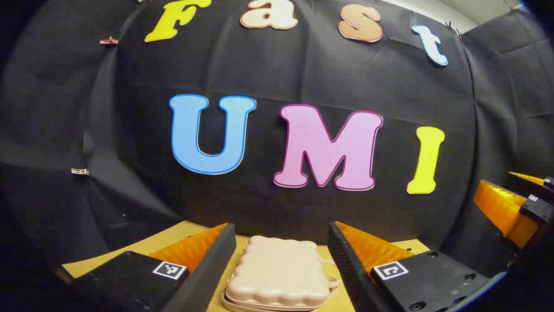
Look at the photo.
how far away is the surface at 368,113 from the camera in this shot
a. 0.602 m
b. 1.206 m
a.
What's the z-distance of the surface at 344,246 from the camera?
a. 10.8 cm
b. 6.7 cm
a.
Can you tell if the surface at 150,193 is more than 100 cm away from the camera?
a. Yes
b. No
b.
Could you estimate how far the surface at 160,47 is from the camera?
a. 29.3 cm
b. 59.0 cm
b.
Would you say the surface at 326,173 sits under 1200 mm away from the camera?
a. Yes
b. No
a.
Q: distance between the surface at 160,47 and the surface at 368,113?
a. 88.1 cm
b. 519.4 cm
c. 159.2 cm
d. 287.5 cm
a.
